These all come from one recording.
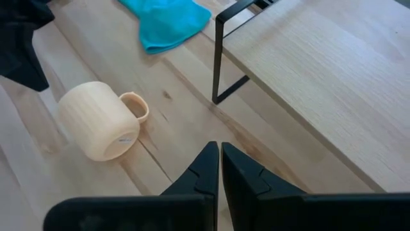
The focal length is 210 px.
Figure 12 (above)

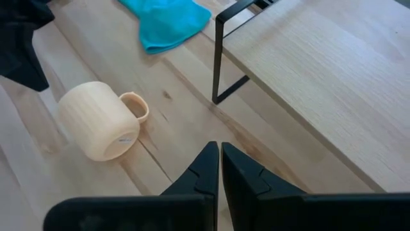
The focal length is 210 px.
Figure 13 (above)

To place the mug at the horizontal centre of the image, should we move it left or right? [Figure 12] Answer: right
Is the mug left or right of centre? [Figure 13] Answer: left
